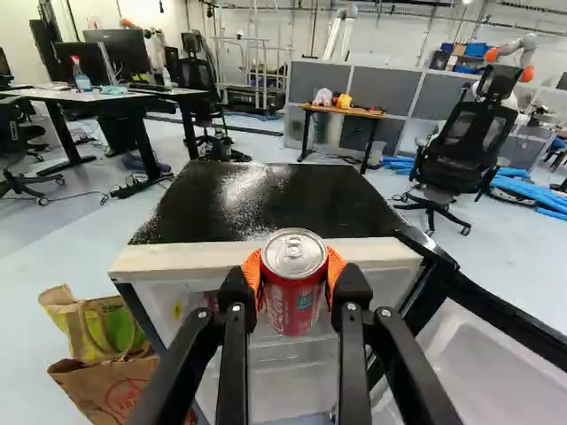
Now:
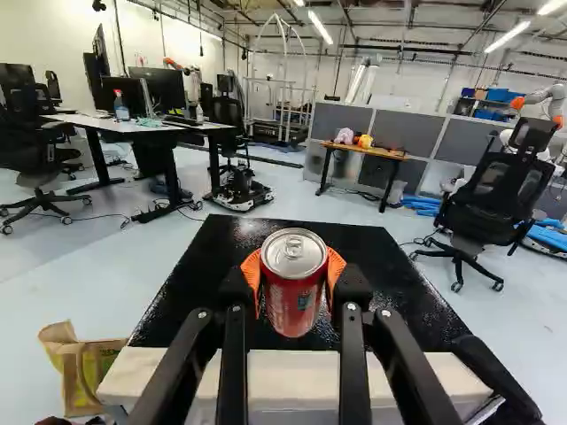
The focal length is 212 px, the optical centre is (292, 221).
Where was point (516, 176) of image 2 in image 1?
[481, 124]
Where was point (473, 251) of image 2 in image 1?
[444, 200]
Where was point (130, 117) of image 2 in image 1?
[92, 87]
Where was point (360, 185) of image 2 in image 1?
[340, 149]
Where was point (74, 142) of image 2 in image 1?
[35, 120]
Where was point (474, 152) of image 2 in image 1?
[448, 107]
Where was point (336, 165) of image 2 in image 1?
[316, 129]
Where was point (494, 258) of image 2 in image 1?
[464, 208]
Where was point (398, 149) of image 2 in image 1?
[376, 108]
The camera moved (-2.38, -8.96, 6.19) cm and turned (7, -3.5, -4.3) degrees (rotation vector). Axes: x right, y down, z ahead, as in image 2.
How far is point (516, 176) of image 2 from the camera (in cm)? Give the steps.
Same point in image 1: (481, 124)
Lens distortion: small
With the camera's turn undone = (481, 124) rotated by (-7, 3.5, 4.3) degrees = (502, 164)
Shift in x = 502 - 516 = -14 px
Pixels from centre = 502 - 292 = 210 px
Depth = (focal length × move right - pixels from centre × move ahead) / shift = (212 × (-2.38) - 210 × 6.19) / (-14) = (-504.56 - 1299.9) / (-14) = -1804.46 / (-14) = 128.9 cm
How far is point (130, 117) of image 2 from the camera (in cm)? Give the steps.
Same point in image 1: (92, 87)
Lens distortion: too large to triangulate
Depth by eye ≈ 184.3 cm
